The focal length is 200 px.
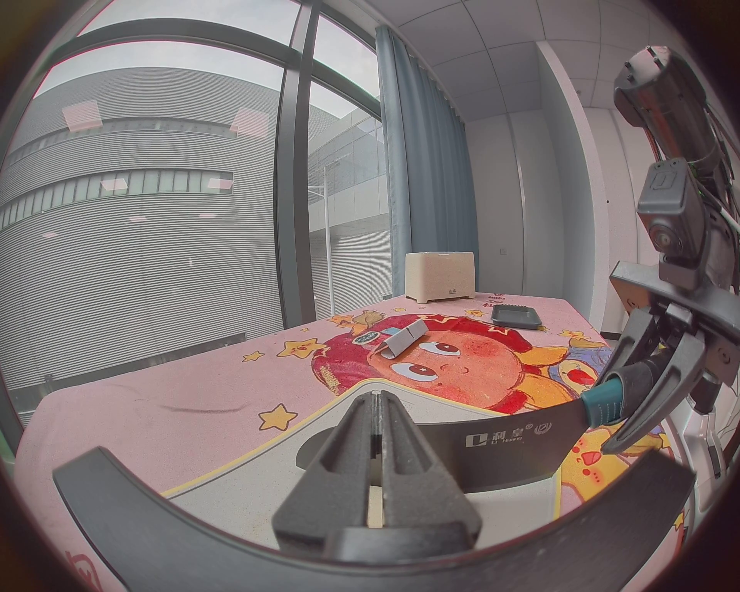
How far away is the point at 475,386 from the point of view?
0.639 feet

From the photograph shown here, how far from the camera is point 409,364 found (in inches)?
10.23

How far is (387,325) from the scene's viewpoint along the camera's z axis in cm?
42.2

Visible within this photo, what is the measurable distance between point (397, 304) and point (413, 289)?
7.9 centimetres

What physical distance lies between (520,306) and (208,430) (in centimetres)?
63.3

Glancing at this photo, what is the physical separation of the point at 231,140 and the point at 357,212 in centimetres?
74.6

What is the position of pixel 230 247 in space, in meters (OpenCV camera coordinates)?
(-0.537, -0.186, 0.664)

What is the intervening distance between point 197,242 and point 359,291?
864 millimetres

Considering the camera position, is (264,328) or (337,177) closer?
(264,328)

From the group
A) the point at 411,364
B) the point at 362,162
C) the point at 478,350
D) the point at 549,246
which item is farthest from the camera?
the point at 549,246

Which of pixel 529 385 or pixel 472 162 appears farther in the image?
pixel 472 162

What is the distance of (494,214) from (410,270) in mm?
2332

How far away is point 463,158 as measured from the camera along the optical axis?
2.00 meters

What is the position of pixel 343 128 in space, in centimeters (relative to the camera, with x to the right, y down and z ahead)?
(-15.8, -100.2, 98.2)

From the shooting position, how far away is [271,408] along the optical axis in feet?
0.56

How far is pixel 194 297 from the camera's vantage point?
0.58 meters

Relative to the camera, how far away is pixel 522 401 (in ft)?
0.51

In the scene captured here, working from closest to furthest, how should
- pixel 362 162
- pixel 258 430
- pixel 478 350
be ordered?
pixel 258 430 → pixel 478 350 → pixel 362 162

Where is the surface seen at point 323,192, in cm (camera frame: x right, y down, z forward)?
(-23.5, -52.6, 93.6)

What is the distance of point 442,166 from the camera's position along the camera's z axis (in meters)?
1.48

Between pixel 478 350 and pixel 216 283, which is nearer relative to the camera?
pixel 478 350

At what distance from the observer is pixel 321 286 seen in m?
0.98

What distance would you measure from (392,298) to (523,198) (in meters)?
2.50
